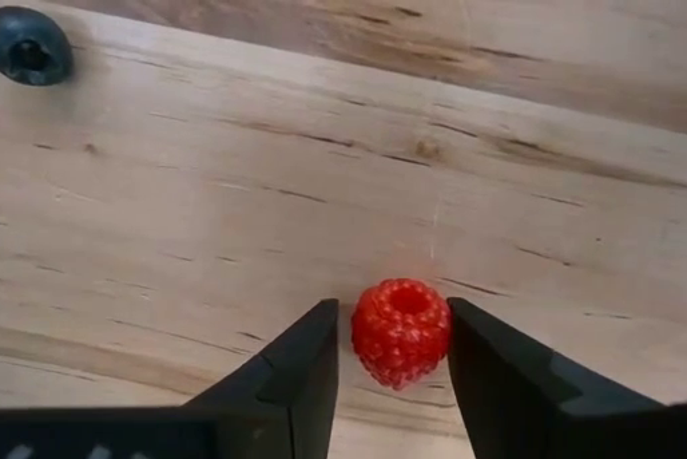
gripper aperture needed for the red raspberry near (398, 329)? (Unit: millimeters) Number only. 24
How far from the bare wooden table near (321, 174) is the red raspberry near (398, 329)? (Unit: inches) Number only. 1.6
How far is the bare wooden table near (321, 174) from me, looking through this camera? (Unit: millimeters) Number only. 103
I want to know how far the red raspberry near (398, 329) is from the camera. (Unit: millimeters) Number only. 96
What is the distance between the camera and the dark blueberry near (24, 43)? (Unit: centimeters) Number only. 8.7
